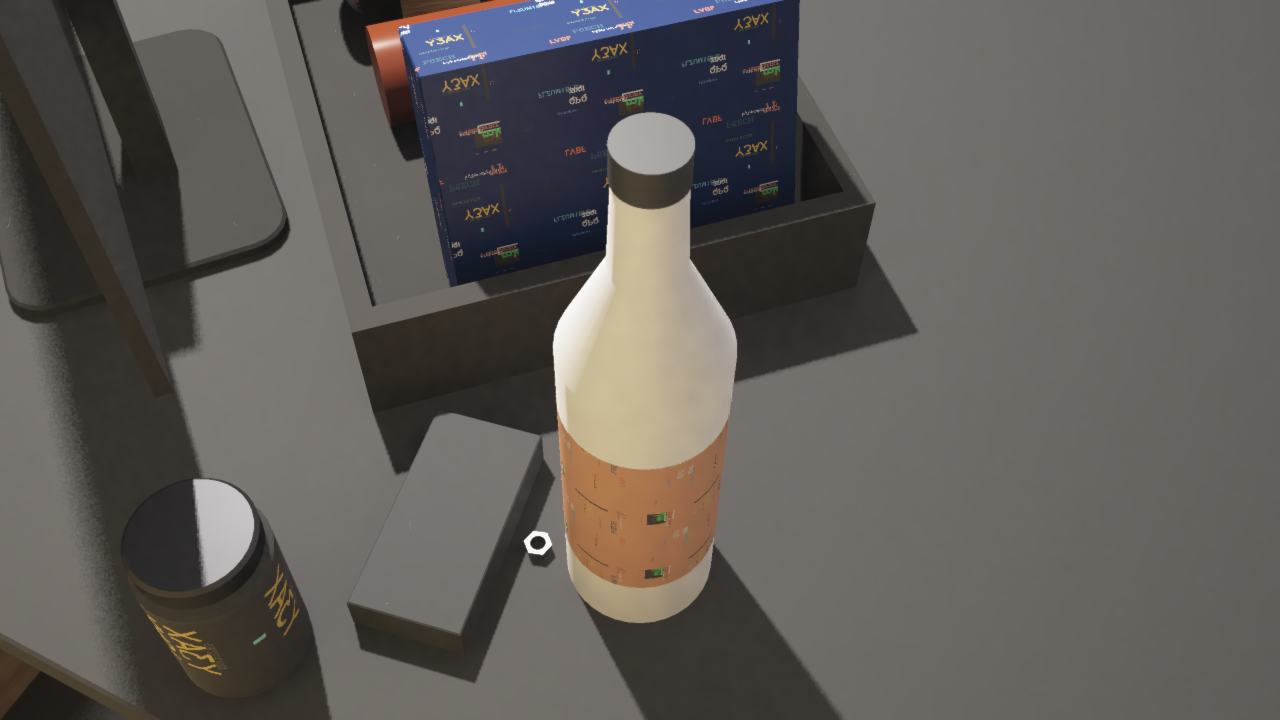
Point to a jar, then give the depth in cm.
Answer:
(216, 586), 55.1 cm

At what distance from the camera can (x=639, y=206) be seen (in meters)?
0.448

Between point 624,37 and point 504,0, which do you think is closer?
point 624,37

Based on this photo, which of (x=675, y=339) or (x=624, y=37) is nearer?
(x=675, y=339)

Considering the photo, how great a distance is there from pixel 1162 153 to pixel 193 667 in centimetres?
67.8

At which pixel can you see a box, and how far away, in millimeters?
(561, 99), 673 millimeters

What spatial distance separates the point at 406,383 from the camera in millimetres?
726

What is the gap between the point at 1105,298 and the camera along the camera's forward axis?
79.5 centimetres

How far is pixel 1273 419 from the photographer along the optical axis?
74.4 cm

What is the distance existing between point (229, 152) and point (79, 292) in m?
0.136

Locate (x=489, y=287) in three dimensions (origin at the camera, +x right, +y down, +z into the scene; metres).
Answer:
(-0.081, -0.039, 0.696)

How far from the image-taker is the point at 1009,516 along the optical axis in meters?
0.704

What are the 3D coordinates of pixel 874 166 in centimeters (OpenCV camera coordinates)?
(15.5, -12.8, 85.8)

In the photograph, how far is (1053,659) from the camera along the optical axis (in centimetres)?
65.5

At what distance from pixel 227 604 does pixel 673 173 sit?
285mm

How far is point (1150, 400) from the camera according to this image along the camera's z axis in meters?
0.750

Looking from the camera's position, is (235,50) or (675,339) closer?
(675,339)

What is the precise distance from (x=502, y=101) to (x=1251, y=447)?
458mm

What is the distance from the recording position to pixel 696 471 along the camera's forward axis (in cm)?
55.8
